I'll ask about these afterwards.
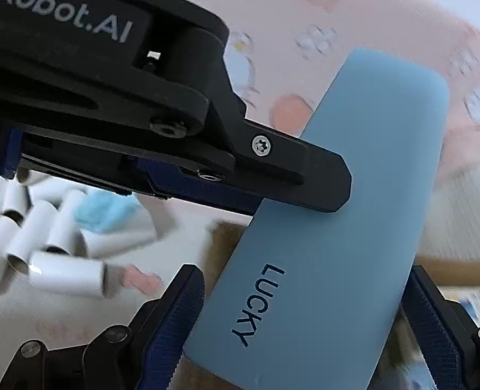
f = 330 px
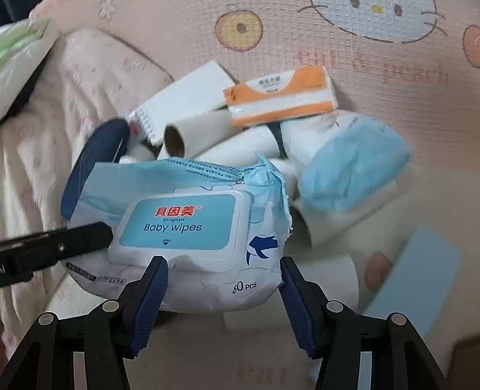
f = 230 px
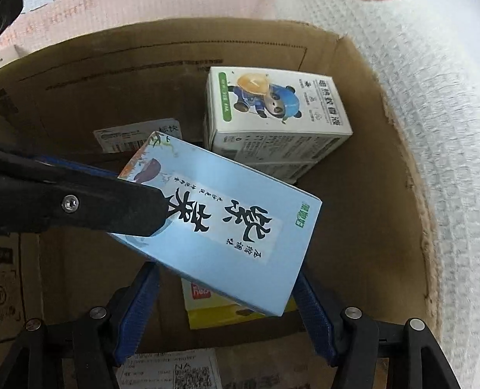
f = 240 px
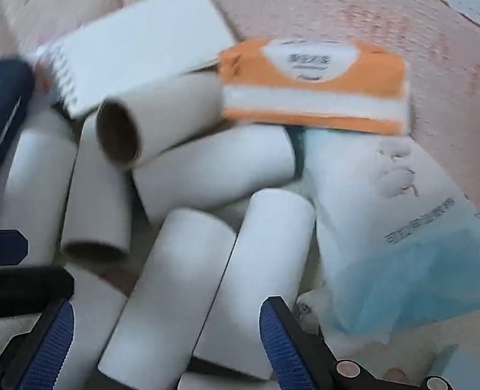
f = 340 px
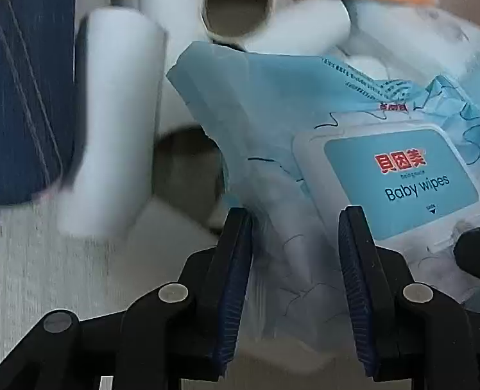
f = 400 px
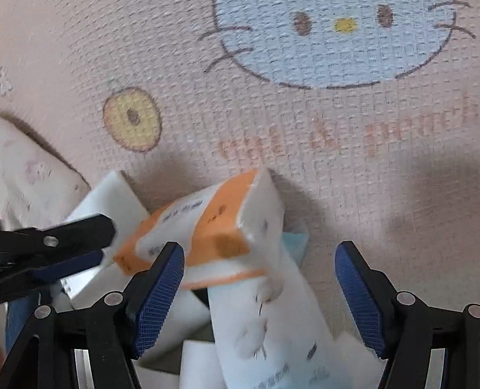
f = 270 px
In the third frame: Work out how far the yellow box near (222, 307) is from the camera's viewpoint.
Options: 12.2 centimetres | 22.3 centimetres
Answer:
22.3 centimetres
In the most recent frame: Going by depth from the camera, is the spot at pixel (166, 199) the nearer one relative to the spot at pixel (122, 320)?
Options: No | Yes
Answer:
No
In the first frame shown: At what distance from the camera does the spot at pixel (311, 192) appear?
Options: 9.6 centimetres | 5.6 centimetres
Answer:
9.6 centimetres
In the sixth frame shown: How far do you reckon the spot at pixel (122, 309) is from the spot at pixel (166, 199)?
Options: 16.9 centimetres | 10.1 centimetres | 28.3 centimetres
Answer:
16.9 centimetres
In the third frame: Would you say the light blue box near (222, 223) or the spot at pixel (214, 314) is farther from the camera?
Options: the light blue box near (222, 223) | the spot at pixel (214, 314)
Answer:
the spot at pixel (214, 314)
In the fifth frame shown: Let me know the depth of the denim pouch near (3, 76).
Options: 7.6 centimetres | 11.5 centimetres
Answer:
11.5 centimetres
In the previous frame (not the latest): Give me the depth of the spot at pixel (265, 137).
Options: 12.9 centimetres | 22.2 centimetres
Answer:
12.9 centimetres
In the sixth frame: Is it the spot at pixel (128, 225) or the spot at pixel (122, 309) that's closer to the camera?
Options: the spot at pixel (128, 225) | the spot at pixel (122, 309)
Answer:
the spot at pixel (122, 309)
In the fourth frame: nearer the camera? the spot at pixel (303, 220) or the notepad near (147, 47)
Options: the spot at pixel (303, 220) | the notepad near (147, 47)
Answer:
the spot at pixel (303, 220)
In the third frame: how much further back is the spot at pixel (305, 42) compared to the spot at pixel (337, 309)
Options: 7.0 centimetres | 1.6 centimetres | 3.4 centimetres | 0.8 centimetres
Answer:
7.0 centimetres
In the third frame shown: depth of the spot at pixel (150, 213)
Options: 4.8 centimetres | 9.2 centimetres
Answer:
9.2 centimetres
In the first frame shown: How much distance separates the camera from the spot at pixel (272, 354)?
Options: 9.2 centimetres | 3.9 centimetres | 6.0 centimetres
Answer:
9.2 centimetres
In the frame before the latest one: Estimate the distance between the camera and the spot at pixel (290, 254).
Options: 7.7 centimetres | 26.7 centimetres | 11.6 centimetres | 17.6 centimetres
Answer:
11.6 centimetres
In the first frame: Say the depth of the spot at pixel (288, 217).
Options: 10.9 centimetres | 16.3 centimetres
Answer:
10.9 centimetres
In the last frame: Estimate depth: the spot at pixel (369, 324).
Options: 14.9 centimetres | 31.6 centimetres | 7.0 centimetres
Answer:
7.0 centimetres
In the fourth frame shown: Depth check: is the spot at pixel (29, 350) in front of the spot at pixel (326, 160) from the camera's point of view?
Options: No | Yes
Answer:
Yes
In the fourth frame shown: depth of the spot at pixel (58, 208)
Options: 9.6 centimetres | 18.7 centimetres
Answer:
18.7 centimetres
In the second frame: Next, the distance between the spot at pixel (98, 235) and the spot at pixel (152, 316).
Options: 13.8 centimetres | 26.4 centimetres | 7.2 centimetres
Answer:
7.2 centimetres
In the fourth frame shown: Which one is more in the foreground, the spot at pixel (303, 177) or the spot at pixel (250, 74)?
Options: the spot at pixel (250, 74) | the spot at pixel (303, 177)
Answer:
the spot at pixel (250, 74)
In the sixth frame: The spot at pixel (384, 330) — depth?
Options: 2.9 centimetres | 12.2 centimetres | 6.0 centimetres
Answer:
6.0 centimetres
